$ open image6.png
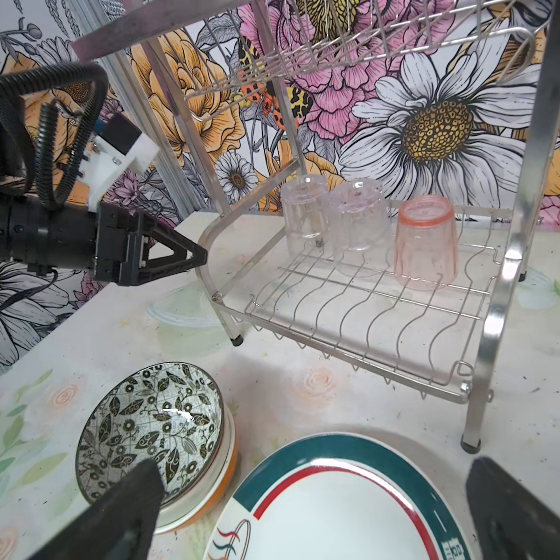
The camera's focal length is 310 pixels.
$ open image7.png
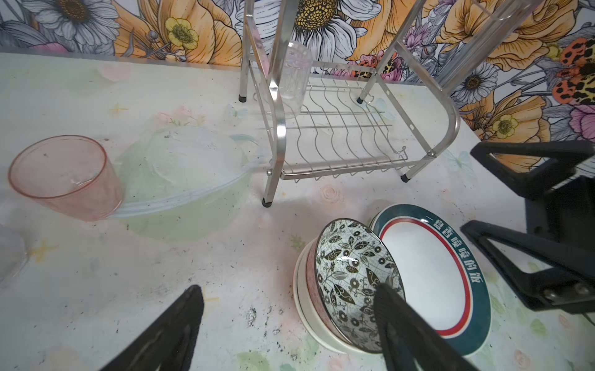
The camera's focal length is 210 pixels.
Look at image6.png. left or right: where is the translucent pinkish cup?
right

